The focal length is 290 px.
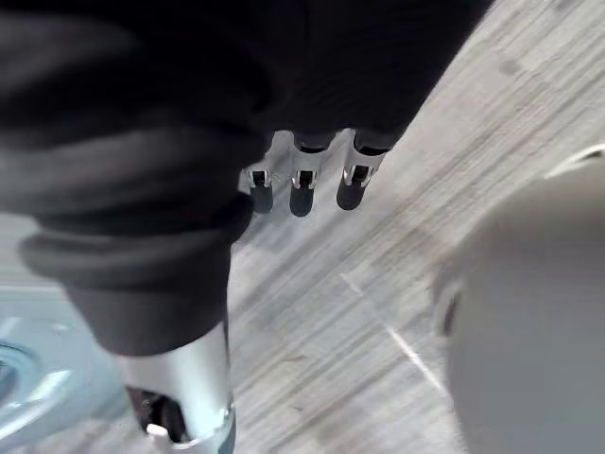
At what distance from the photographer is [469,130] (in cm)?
51.3

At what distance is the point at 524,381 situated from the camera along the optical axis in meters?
0.140

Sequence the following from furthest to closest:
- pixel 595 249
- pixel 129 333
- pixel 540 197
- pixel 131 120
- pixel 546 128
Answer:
pixel 546 128, pixel 540 197, pixel 595 249, pixel 129 333, pixel 131 120

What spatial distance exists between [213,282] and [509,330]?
0.514 feet

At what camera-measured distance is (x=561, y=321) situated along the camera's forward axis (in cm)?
12.7

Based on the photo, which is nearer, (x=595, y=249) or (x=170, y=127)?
(x=170, y=127)

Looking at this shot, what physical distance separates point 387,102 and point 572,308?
130 millimetres

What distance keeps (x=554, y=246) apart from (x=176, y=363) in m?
0.176

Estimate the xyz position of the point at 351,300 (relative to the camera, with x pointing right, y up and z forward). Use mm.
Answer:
(111, -123, 562)

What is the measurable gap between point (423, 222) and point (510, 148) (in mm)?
190

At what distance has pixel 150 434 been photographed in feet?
0.292

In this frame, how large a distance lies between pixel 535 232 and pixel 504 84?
1.635ft

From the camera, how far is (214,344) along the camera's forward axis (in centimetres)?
8.1

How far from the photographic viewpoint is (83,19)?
0.035 m

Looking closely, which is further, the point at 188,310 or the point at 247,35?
the point at 188,310

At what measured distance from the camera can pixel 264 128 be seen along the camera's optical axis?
6.0 cm

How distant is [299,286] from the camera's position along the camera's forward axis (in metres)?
0.583

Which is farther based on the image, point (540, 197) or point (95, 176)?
point (540, 197)

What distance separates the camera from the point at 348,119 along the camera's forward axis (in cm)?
7.5

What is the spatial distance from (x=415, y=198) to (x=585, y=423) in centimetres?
45.7

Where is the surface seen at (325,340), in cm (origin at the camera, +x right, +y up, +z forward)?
(6.2, -20.7, 57.4)

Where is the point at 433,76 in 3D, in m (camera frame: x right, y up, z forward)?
(0.034, 0.040, 0.071)

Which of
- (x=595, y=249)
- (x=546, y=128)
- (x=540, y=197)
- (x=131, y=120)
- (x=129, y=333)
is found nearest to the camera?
(x=131, y=120)
